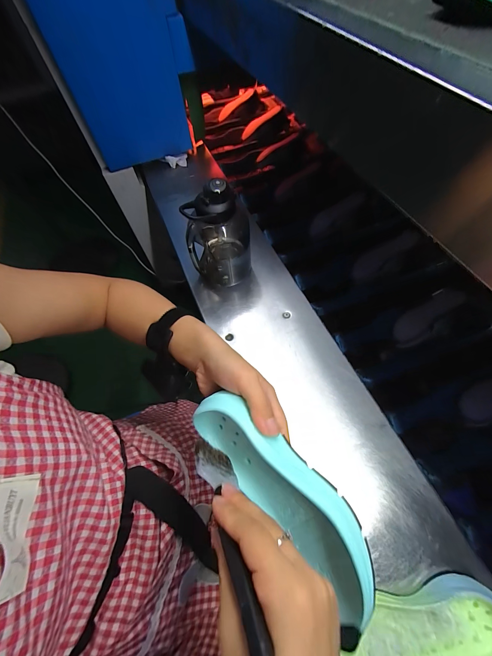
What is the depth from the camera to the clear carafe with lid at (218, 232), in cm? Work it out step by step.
Opposite edges: (211, 179), (234, 285)
Physical size across the view ≈ 23.6 cm
Size in the image = √((234 − 211)² + (285 − 179)²) = 108 px
Focal length ≈ 260 px
Distance from the camera = focal length × physical size / size in the image = 260 × 23.6 / 108 = 56.8 cm
